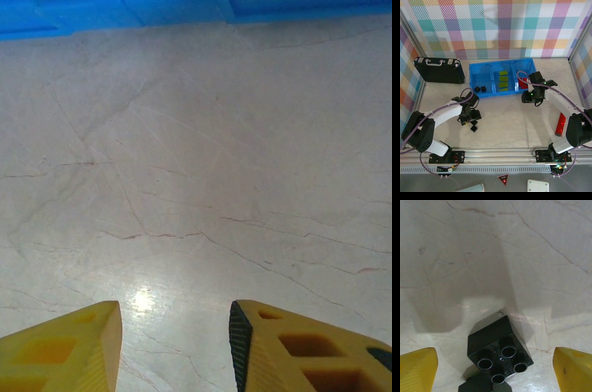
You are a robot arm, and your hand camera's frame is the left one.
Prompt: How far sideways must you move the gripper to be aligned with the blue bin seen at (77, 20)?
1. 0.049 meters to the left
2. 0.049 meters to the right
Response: 1

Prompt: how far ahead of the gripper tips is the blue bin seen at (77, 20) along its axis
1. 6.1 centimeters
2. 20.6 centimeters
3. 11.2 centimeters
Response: 3

